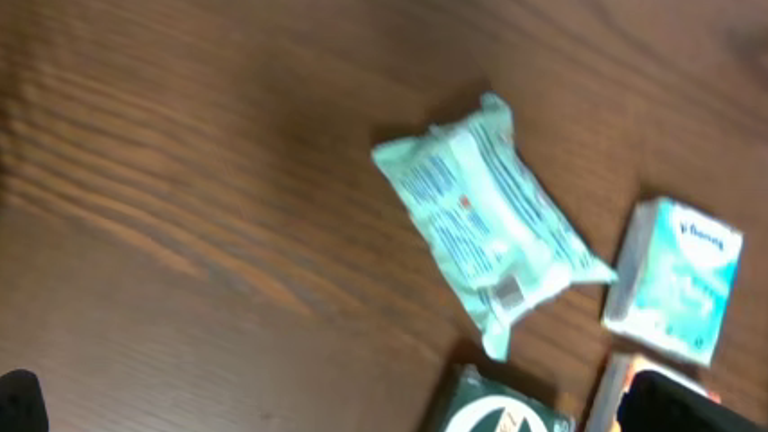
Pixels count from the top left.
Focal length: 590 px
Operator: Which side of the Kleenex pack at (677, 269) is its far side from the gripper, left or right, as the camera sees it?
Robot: right
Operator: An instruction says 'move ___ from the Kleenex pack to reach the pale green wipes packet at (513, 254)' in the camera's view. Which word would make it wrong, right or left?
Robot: right
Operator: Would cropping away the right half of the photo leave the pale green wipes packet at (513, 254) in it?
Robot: no
